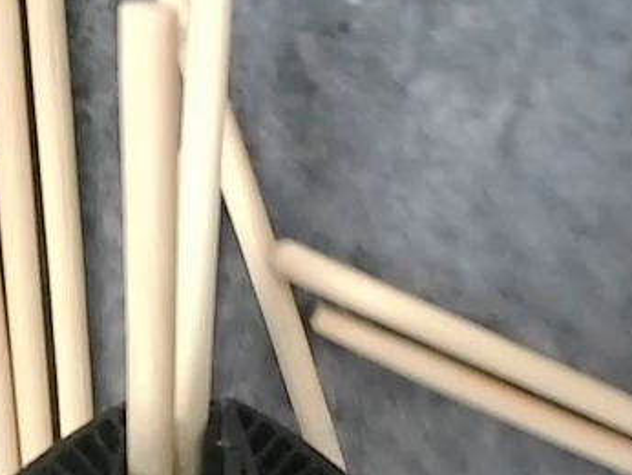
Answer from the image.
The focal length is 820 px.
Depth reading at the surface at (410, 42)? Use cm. 13.5 centimetres
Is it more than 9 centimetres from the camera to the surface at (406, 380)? yes
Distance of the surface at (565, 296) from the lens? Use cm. 14.6 centimetres
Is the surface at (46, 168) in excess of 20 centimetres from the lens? no
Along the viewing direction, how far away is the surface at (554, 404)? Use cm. 14.7 centimetres
